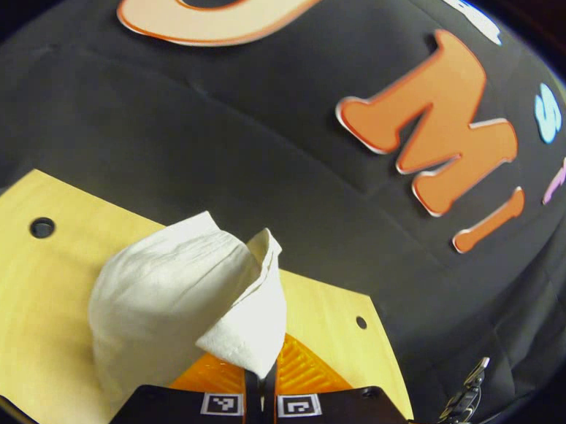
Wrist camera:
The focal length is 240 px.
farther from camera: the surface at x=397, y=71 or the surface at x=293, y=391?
The surface at x=397, y=71.
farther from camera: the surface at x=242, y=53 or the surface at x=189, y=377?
The surface at x=242, y=53.
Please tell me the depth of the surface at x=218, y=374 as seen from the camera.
7.8 cm.
